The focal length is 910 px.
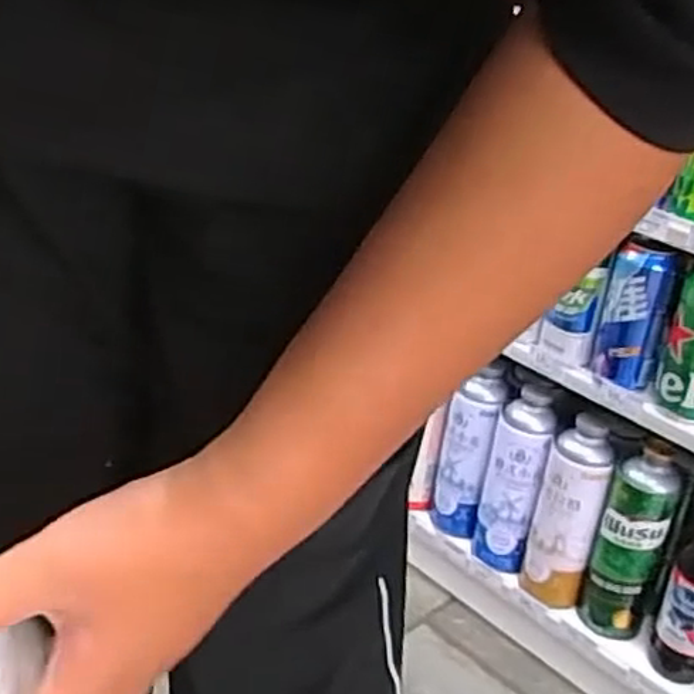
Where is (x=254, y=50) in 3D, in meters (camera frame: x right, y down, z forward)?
(-0.039, -0.128, 0.391)

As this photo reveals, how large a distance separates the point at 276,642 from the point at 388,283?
10.81 inches

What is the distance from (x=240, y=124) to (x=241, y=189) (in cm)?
2.8

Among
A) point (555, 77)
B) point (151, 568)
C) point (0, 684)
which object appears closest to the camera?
point (555, 77)

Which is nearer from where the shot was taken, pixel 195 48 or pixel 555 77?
pixel 555 77

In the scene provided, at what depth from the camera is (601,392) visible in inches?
38.63

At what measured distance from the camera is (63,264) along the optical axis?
0.445 metres

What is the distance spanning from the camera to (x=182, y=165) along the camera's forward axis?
1.347ft

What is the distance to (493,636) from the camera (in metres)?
1.215

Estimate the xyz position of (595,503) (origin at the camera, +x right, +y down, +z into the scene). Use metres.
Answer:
(0.294, 0.183, 1.060)

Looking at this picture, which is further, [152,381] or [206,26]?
[152,381]

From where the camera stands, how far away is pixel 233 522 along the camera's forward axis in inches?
13.27

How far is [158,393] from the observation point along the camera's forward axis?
0.493 metres

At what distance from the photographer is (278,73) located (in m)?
0.391

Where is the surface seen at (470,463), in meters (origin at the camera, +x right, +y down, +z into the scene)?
(0.163, 0.151, 1.181)

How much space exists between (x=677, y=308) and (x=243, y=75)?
67.7cm

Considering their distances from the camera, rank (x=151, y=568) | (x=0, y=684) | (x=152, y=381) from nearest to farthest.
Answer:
(x=151, y=568) < (x=0, y=684) < (x=152, y=381)

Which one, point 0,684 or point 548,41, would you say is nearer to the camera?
point 548,41

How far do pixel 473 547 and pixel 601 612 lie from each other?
0.190 meters

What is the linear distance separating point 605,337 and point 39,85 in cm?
71.9

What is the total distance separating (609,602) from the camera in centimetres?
105.9

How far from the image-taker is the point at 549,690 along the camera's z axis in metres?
1.162

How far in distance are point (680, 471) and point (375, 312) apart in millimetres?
849
